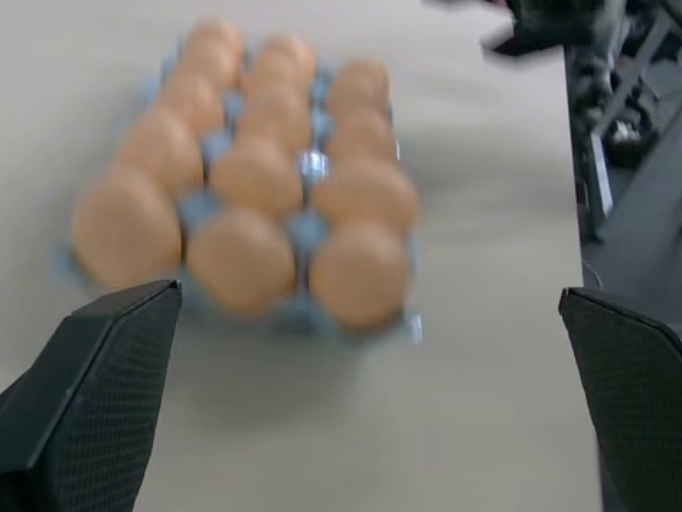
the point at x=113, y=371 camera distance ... 7 centimeters.
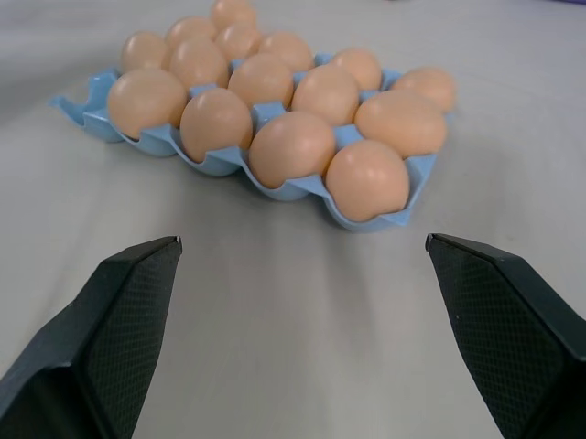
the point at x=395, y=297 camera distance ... 17 centimeters.
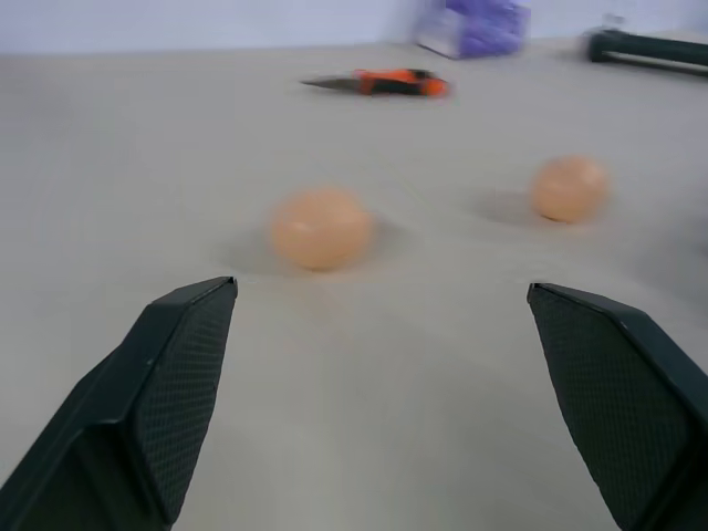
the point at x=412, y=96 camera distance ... 48 centimeters.
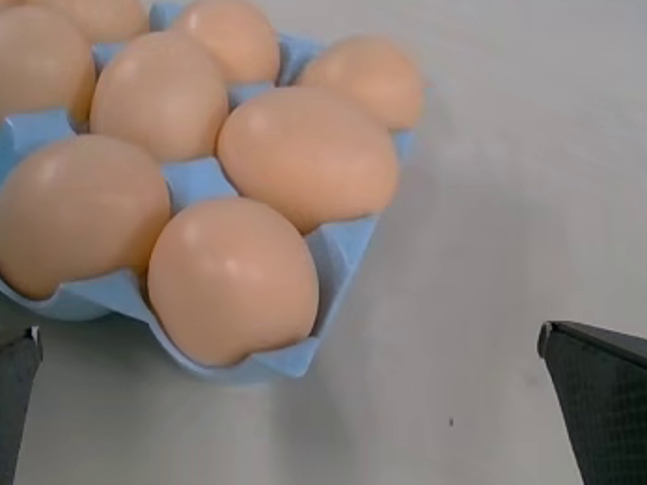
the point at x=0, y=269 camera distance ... 17 centimeters.
